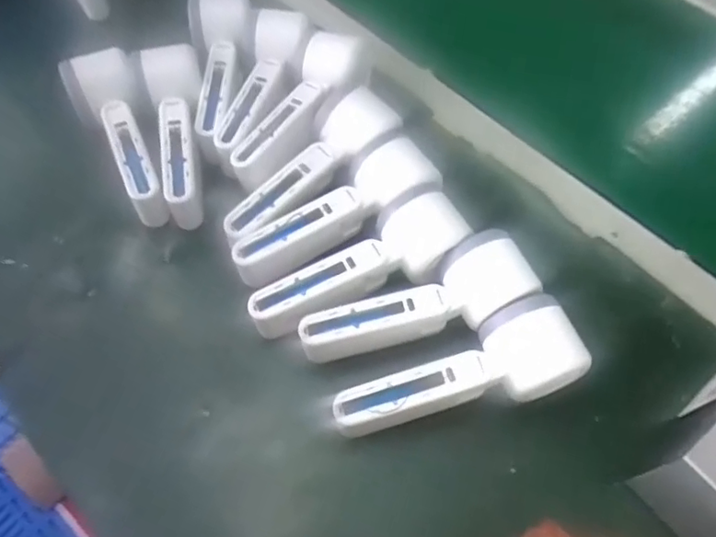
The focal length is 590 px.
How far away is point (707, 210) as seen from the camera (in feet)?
2.398

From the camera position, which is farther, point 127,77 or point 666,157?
point 666,157

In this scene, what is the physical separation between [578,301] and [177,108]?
0.336m

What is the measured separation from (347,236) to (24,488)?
824 millimetres

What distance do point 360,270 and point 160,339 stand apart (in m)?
0.157

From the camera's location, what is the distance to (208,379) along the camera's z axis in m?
0.411

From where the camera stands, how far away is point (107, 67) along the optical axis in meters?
0.457

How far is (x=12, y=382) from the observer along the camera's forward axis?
1.258 feet

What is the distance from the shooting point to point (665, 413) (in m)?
0.402

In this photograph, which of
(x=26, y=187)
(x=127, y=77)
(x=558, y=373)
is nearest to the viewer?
(x=558, y=373)

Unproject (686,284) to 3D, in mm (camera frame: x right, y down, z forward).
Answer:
(254, 12, 453)

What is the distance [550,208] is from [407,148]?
0.421 feet

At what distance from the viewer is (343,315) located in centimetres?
38.5

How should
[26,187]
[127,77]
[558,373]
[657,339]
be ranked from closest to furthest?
[558,373], [657,339], [127,77], [26,187]

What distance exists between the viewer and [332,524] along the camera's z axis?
0.373 metres

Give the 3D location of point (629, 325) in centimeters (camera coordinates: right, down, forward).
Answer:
(19.5, 4.1, 42.0)

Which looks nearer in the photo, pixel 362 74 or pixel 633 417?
pixel 633 417

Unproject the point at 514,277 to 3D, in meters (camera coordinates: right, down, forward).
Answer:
(0.109, 0.006, 0.406)

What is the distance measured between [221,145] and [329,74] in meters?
0.110

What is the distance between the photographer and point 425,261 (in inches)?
15.90

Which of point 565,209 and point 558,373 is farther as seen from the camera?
point 565,209

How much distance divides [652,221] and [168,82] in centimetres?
64.1

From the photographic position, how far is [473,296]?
402mm
